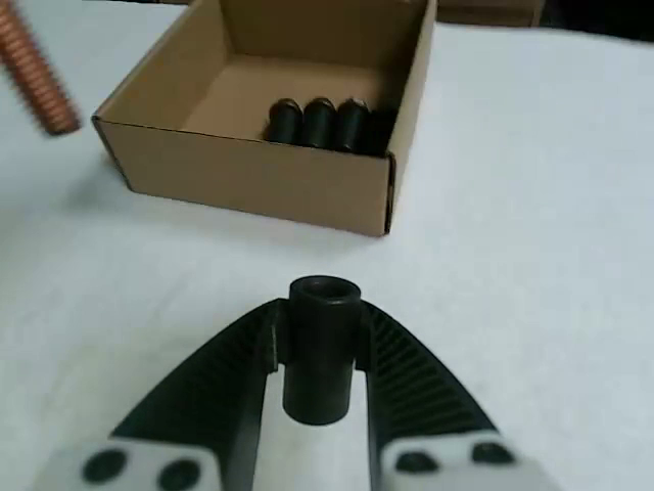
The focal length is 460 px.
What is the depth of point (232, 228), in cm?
25.6
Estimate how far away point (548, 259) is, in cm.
23.5
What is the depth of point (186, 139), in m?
0.23
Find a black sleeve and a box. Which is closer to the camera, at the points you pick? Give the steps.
Black sleeve: at (322, 347), depth: about 12.6 cm
Box: at (257, 174), depth: about 23.3 cm
Compare the depths: 12.6 < 23.3
Answer: black sleeve
